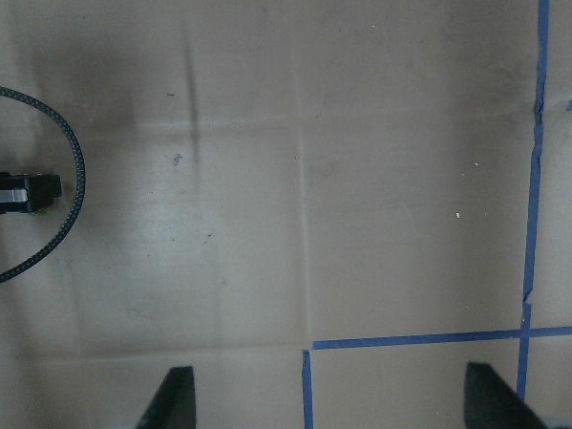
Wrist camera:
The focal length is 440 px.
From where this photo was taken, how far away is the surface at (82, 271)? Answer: 0.463 m
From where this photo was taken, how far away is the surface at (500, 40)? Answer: 0.408 m
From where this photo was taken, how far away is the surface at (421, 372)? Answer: 0.484 m
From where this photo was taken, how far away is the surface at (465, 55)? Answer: 0.411 m
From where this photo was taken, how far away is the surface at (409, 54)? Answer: 0.412 m
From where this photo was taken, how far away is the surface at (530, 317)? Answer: 0.468 m
